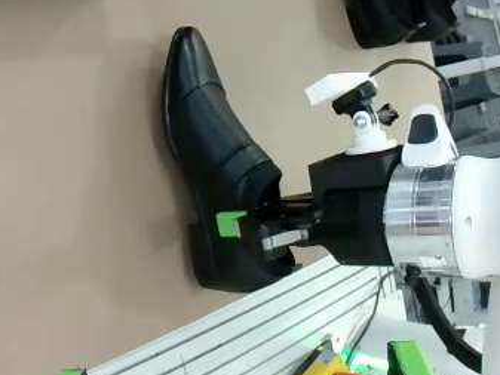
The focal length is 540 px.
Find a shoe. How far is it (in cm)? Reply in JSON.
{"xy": [229, 177], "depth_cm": 50.4}
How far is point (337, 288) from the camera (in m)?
0.954
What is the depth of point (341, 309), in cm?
95.8
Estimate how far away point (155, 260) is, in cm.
54.3
